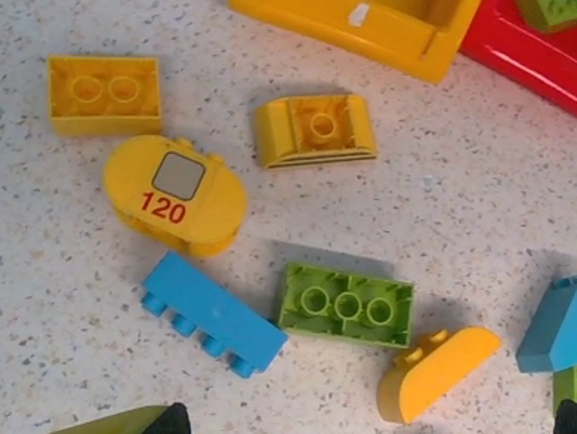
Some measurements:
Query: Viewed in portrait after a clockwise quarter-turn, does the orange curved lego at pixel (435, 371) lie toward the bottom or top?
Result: Bottom
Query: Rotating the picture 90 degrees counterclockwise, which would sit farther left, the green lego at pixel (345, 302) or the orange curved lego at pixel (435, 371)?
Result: The green lego
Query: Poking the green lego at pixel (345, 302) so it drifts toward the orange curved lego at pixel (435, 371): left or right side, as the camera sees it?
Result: Left
